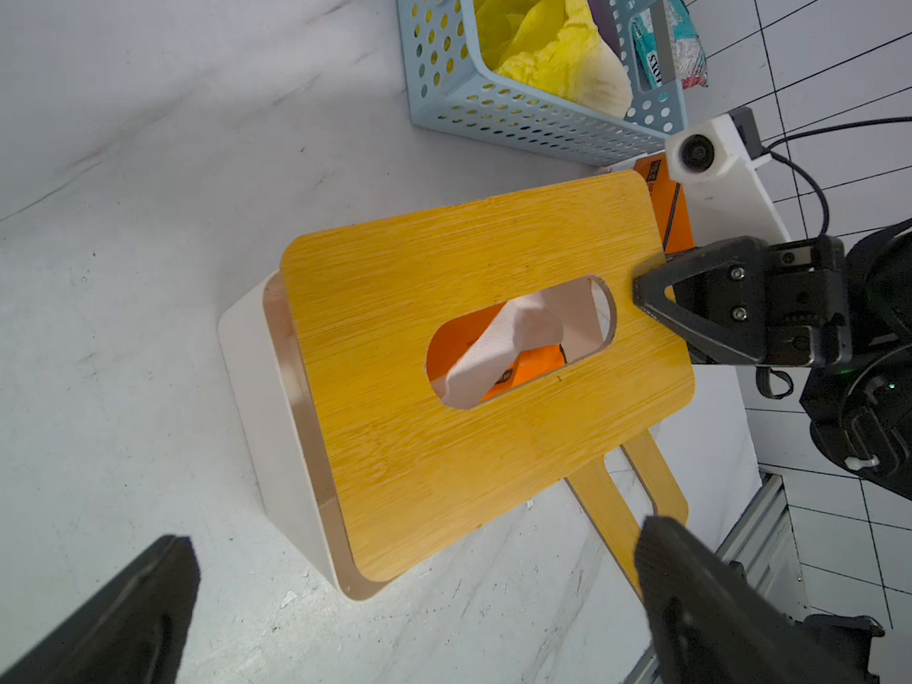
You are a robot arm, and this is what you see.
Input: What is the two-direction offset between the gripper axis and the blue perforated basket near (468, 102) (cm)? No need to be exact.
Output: right 5 cm, then up 6 cm
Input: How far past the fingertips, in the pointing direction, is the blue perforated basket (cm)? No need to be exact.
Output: 27 cm
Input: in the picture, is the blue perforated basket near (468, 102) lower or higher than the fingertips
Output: higher
